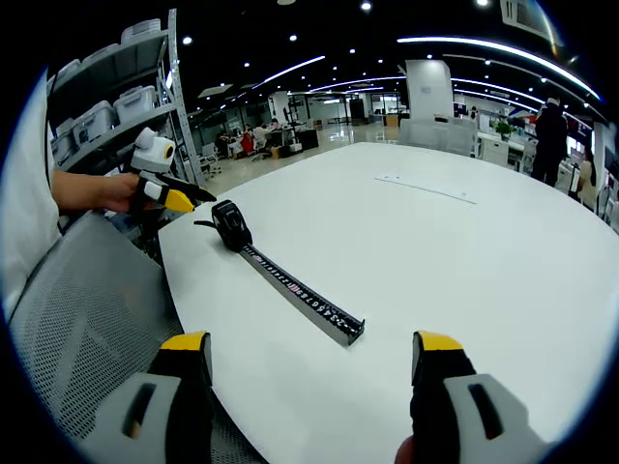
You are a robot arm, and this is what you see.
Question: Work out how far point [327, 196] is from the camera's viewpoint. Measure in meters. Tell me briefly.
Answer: From where the picture was taken, point [327, 196] is about 0.497 metres away.

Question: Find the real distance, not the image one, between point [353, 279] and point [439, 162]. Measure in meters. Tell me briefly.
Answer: Between point [353, 279] and point [439, 162], the distance is 0.686 metres.

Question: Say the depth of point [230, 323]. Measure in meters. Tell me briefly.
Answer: In camera coordinates, point [230, 323] has a depth of 0.229 metres.

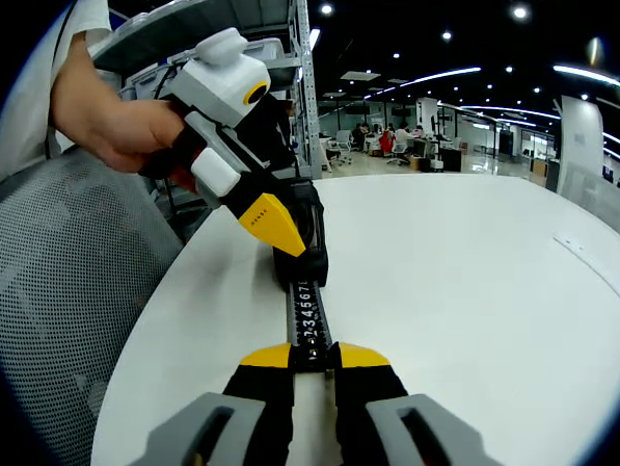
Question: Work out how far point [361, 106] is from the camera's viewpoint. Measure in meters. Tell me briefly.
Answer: From where the picture was taken, point [361, 106] is about 5.433 metres away.

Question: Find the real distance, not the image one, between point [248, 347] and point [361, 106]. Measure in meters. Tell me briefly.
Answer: Between point [248, 347] and point [361, 106], the distance is 6.641 metres.

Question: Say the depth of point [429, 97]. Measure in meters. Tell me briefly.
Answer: In camera coordinates, point [429, 97] has a depth of 4.777 metres.

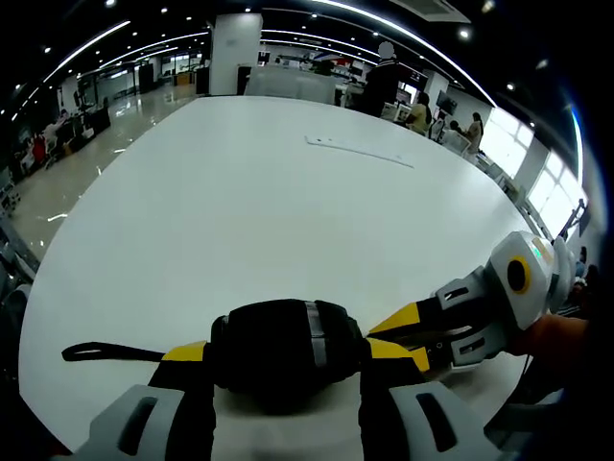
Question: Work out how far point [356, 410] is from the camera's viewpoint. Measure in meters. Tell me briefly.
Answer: From where the picture was taken, point [356, 410] is about 0.118 metres away.

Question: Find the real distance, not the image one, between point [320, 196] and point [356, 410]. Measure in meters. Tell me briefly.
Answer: Between point [320, 196] and point [356, 410], the distance is 0.260 metres.

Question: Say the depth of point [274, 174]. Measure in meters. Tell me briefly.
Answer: In camera coordinates, point [274, 174] has a depth of 0.301 metres.

